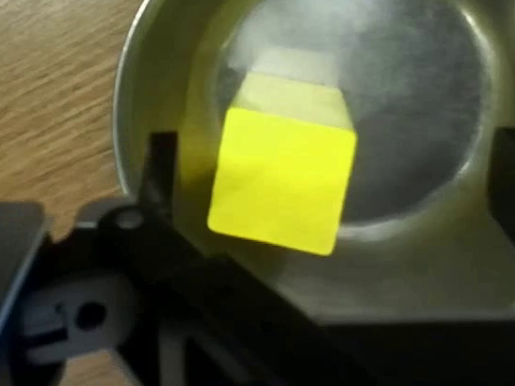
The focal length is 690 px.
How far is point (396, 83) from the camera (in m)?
0.21
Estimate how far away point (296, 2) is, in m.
0.21
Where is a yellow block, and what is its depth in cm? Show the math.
Location: (287, 148)
Opposite edges: (219, 149), (349, 175)
Size in pixels = √((349 - 219)² + (175 - 149)²) = 133 px
Physical size ≈ 2.9 cm
Depth = focal length × physical size / size in pixels = 690 × 2.9 / 133 = 15.0 cm
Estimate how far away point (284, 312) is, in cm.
9.0
